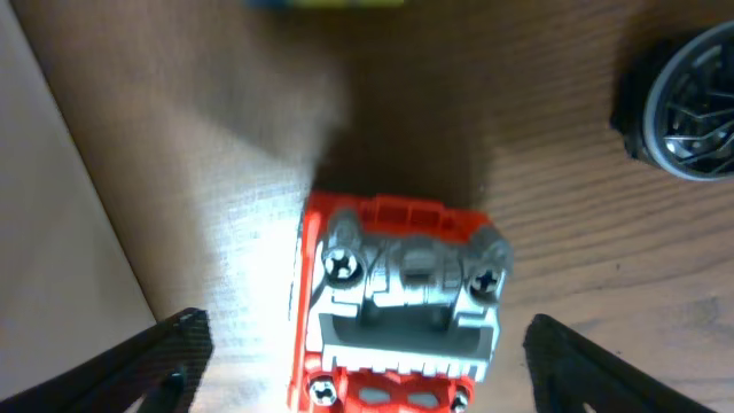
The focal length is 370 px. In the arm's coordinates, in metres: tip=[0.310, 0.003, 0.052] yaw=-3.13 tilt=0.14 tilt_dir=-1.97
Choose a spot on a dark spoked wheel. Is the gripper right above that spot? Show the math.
Dark spoked wheel: at (688, 103)
Spot straight below the gripper: (361, 327)
Error right in the picture ≈ 0.109 m
Error up in the picture ≈ 0.058 m
Picture right, in the arm's axes = (cos(yaw), sin(yaw)) = (cos(-3.13), sin(-3.13)) = (-1.000, -0.012)
Picture up, in the arm's axes = (-sin(yaw), cos(yaw)) = (0.012, -1.000)
Move = error right × picture right + error up × picture up = 0.109 × (-1.000, -0.012) + 0.058 × (0.012, -1.000) = (-0.108, -0.059) m
Target = tip + move = (0.310, 0.003) + (-0.108, -0.059) = (0.202, -0.056) m
Distance to move = √((-0.108)² + (-0.059)²) = 0.123 m
Lined up (within 0.02 m)? 0.123 ≥ 0.02, so no
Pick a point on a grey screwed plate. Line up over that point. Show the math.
Grey screwed plate: at (395, 286)
Spot straight below the gripper: (361, 327)
Error right in the picture ≈ 0.009 m
Error up in the picture ≈ 0.011 m
Picture right, in the arm's axes = (cos(yaw), sin(yaw)) = (cos(-3.13), sin(-3.13)) = (-1.000, -0.012)
Picture up, in the arm's axes = (-sin(yaw), cos(yaw)) = (0.012, -1.000)
Move = error right × picture right + error up × picture up = 0.009 × (-1.000, -0.012) + 0.011 × (0.012, -1.000) = (-0.009, -0.011) m
Target = tip + move = (0.310, 0.003) + (-0.009, -0.011) = (0.301, -0.008) m
Distance to move = √((-0.009)² + (-0.011)²) = 0.014 m
Already lined up (within 0.02 m)? 0.014 < 0.02, so yes
